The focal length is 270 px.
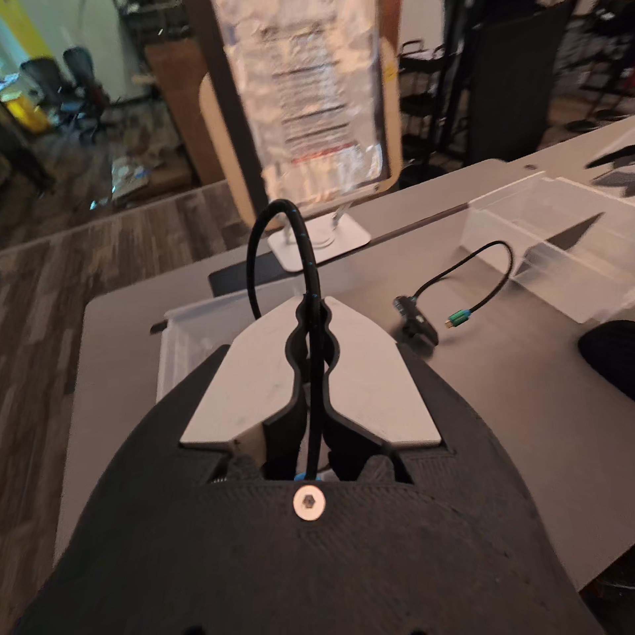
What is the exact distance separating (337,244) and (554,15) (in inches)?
43.65

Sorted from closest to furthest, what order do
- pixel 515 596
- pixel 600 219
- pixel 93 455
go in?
pixel 515 596 < pixel 93 455 < pixel 600 219

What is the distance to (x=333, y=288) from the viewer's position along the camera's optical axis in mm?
563

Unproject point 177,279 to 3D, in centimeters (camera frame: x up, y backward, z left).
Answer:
(9.0, -62.9, 33.1)

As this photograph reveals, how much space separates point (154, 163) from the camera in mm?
2618

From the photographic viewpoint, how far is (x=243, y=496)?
2.00 inches

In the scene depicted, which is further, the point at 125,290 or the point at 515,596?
the point at 125,290

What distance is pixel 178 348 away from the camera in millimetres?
415

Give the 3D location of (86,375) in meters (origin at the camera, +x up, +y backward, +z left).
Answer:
(-0.106, -0.483, 0.419)

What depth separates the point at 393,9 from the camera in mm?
2212

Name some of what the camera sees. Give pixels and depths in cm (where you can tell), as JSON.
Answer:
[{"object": "switch", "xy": [415, 323], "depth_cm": 41.8}, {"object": "clear bin", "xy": [556, 240]}, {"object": "green plug", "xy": [458, 317], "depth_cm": 43.8}, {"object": "black braided cable", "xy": [302, 233]}]

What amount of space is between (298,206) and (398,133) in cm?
24.4

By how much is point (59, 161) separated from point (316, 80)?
16.413ft

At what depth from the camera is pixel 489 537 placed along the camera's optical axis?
0.05 meters

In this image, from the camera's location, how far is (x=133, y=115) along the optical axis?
4.48 meters

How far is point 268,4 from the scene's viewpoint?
1.203 feet

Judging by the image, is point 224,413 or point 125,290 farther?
point 125,290

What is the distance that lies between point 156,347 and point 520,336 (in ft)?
2.14
